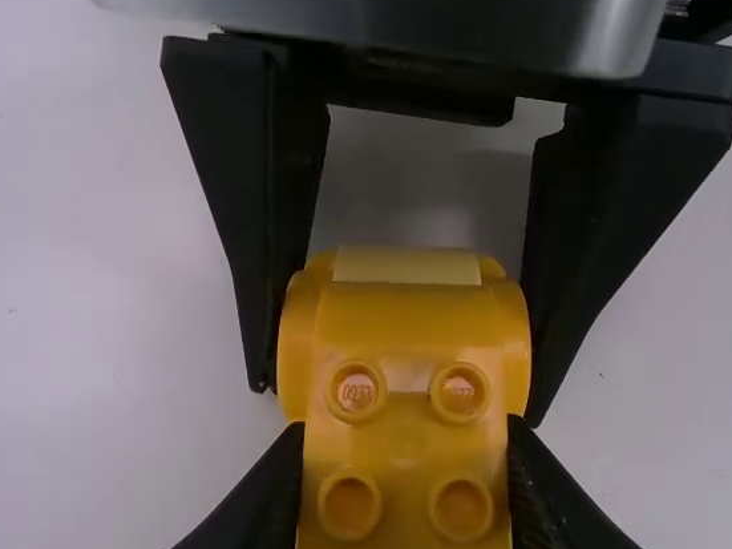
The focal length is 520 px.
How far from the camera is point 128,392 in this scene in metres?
0.14

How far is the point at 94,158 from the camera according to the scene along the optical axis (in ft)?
0.53

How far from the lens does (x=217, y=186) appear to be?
9.6cm

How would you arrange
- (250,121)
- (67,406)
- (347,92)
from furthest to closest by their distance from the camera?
1. (67,406)
2. (347,92)
3. (250,121)

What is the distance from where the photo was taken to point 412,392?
82 mm

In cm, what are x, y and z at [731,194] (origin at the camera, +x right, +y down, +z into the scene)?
(11.5, -2.5, 15.3)

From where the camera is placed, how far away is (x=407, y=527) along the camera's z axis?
0.08 metres

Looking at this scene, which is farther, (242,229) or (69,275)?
(69,275)

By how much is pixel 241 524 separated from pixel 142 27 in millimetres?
173

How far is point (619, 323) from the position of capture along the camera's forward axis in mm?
141

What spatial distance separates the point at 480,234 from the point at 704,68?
0.08 m

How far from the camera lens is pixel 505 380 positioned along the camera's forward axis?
0.09m

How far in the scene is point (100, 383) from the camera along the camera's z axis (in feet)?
0.46

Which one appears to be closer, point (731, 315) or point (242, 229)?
point (242, 229)

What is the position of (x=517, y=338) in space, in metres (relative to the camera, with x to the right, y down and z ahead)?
(0.026, 0.011, 0.089)

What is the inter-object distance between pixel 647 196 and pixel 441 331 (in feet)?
0.14

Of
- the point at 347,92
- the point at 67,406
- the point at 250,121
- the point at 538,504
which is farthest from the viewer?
the point at 67,406

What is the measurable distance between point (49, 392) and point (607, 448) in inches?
5.69

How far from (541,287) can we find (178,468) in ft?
0.32

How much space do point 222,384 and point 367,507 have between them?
0.237 feet

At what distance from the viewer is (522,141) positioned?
0.525 ft

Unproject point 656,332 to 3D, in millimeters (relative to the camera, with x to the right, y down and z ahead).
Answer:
(82, 16, 140)
